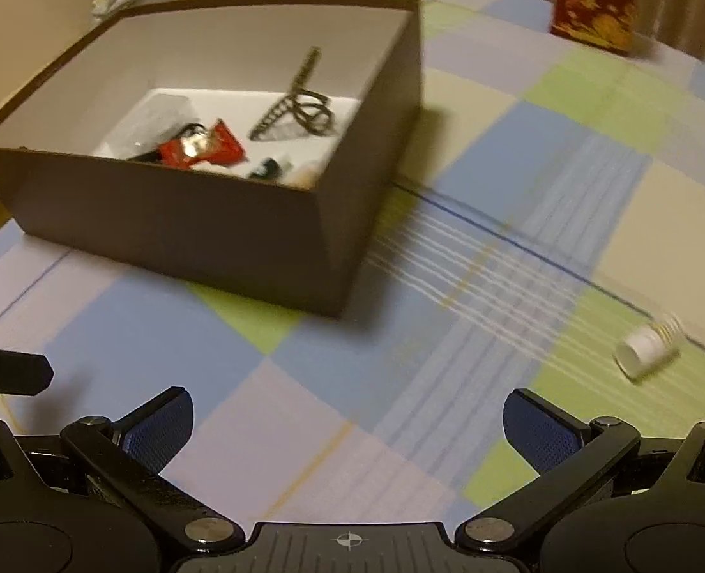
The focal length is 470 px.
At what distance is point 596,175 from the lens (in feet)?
1.227

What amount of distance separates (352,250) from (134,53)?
390mm

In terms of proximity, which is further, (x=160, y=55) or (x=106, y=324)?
(x=160, y=55)

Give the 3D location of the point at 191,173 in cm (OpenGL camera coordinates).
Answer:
(-8.5, 6.0, -24.0)

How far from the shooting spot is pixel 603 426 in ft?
0.291

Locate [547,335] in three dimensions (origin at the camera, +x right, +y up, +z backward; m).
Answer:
(0.127, -0.032, -0.294)

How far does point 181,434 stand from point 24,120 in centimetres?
41.0

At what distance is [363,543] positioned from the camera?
56 mm

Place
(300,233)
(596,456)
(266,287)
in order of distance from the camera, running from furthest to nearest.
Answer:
(266,287), (300,233), (596,456)

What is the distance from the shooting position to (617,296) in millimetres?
306

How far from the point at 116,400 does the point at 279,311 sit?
0.128 m

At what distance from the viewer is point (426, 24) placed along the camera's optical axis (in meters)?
0.552

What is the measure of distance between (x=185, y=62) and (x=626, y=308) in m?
0.502

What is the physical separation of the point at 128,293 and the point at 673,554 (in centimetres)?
36.6

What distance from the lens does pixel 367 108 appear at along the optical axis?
26.9 centimetres

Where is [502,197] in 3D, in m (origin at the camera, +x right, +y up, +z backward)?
(0.119, 0.070, -0.367)

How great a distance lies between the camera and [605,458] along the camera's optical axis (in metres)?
0.075

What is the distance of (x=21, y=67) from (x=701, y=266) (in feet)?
6.374

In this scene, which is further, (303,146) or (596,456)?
(303,146)

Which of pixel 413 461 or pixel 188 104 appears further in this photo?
pixel 188 104

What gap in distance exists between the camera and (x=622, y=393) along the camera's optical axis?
0.264 metres

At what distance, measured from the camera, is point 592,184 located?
0.367 m

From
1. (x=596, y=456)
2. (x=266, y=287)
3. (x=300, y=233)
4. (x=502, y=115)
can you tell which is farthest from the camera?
(x=502, y=115)
